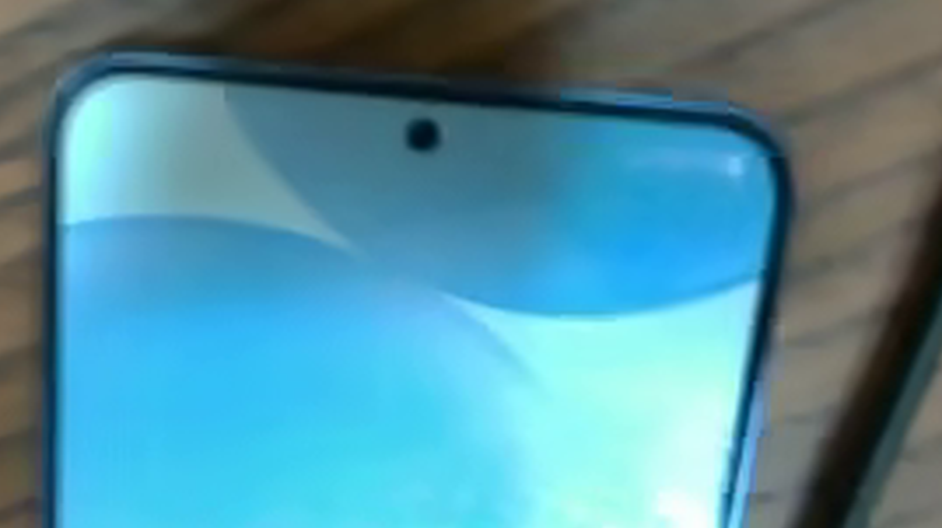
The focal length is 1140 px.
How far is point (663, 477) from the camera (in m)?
0.126
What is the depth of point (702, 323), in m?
0.121
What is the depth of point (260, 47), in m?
0.119
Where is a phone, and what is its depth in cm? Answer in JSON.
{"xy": [411, 281], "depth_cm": 12.0}
